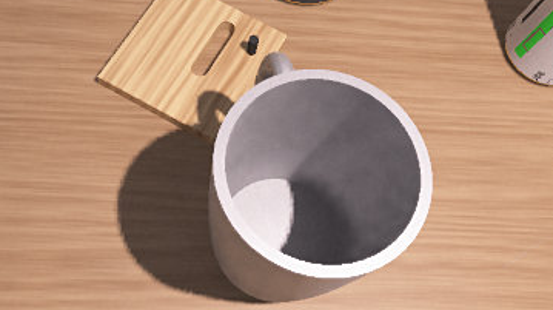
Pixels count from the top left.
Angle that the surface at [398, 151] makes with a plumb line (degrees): 0 deg
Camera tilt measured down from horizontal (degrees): 66 deg
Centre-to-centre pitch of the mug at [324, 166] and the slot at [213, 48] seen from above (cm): 12.0 cm
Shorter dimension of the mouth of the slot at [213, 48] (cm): 1.1 cm
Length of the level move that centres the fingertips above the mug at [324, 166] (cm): 8.5 cm
